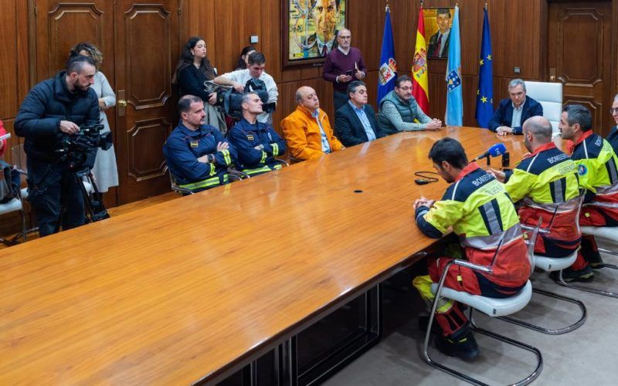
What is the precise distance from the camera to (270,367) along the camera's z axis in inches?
156

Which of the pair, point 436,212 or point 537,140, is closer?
point 436,212

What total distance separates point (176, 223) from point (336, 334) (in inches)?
46.8

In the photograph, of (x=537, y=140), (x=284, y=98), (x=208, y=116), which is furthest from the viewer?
(x=284, y=98)

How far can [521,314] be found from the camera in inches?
186

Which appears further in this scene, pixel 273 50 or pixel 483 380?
pixel 273 50

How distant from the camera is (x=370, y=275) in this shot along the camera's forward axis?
3.32 metres

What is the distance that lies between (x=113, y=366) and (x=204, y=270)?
3.04 feet

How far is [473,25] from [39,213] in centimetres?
636

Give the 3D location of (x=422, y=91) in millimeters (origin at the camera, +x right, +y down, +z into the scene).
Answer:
(1430, -1275, 9320)

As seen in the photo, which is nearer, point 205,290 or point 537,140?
point 205,290

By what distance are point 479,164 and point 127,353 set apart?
3627 mm

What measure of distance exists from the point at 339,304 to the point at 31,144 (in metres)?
2.96

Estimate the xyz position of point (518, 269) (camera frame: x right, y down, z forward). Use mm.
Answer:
(1051, 381, 3723)

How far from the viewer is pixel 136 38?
713cm

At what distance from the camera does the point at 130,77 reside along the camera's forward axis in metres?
7.14

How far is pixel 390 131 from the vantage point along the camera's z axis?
23.6 ft

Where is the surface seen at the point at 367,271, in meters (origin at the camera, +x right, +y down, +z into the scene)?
(0.26, 0.36, 3.37)

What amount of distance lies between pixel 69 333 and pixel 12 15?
164 inches

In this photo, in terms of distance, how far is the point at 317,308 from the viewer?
116 inches

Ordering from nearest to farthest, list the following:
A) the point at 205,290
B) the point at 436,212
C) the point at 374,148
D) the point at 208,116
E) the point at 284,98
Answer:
1. the point at 205,290
2. the point at 436,212
3. the point at 374,148
4. the point at 208,116
5. the point at 284,98

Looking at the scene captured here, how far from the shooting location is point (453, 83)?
9.20 metres

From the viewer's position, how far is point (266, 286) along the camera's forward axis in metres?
3.17
